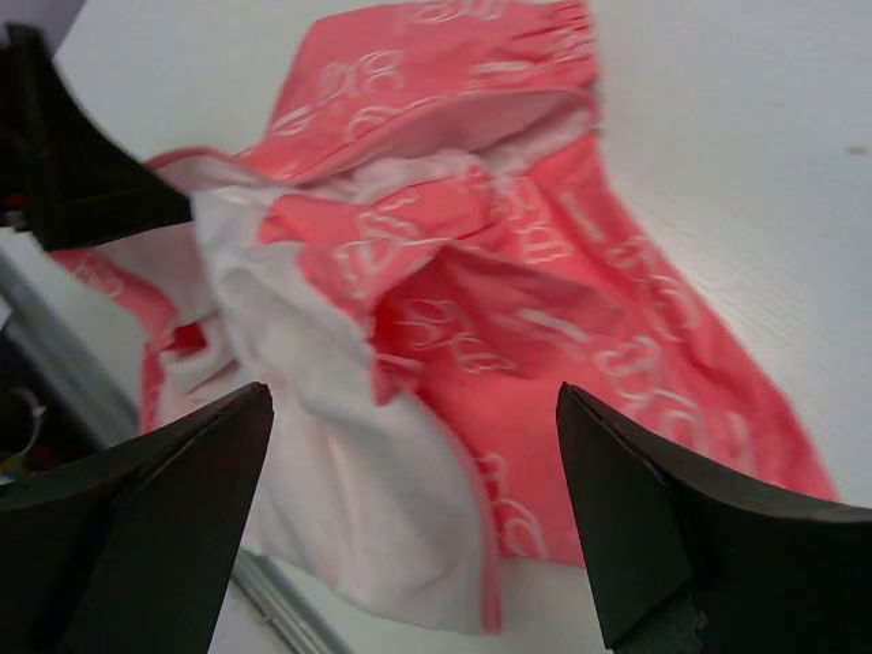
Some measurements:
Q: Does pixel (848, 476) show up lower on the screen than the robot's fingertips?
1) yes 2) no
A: 1
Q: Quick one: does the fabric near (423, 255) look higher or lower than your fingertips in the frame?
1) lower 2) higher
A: 2
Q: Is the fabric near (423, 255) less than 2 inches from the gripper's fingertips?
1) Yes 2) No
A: 2
